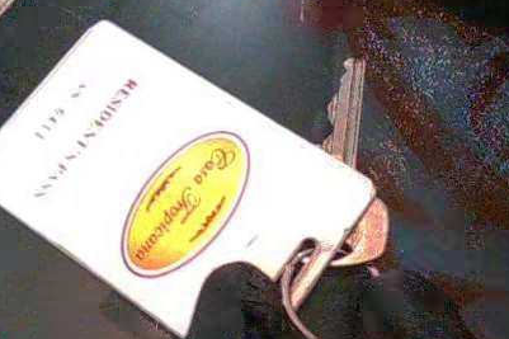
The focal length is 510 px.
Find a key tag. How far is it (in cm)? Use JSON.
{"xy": [156, 179], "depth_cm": 11.8}
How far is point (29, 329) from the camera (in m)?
0.114
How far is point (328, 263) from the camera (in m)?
0.110
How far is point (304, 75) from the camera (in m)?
0.140
